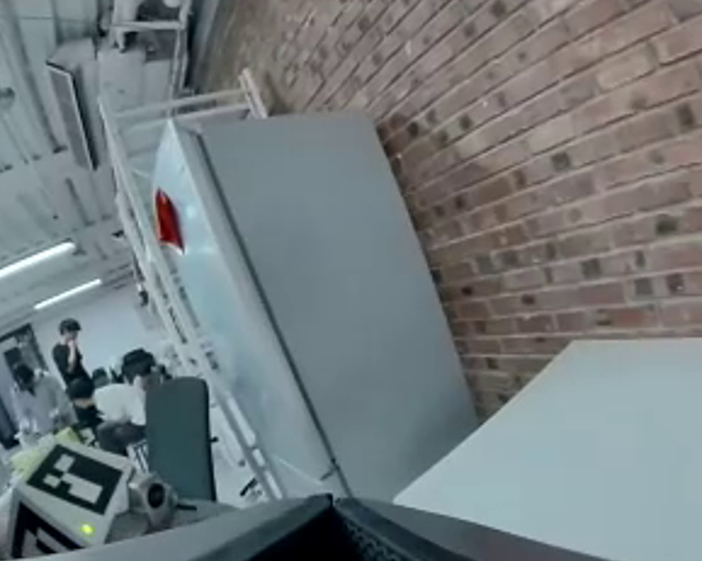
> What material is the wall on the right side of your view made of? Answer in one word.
Brick
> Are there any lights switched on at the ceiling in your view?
Yes, there are long, bright lights on the ceiling.
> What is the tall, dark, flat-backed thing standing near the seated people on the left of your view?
It looks like the back of a chair.
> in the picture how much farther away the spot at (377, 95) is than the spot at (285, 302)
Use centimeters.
Around 23.7 centimetres deeper.
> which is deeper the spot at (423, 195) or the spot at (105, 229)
The spot at (105, 229) is more distant.
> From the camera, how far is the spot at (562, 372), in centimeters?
About 68.9 centimetres from the camera.
